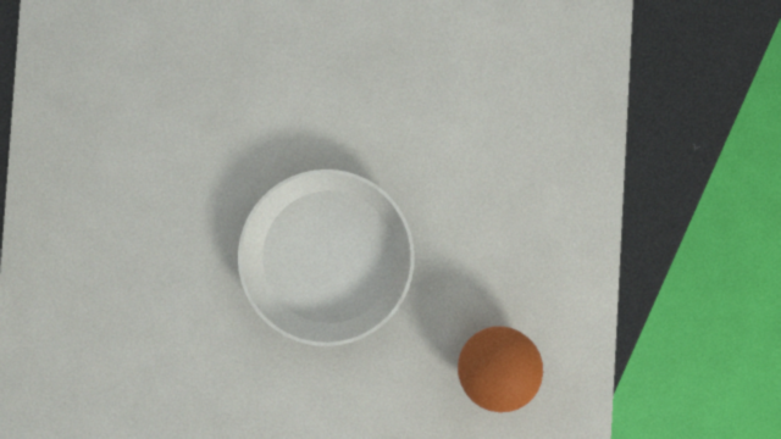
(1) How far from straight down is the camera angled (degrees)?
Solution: 2 degrees
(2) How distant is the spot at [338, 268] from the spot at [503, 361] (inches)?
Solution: 4 inches
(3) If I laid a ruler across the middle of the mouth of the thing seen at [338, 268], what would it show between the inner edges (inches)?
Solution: 3 inches
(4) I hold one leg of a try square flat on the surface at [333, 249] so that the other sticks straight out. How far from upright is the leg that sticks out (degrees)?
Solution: 0 degrees
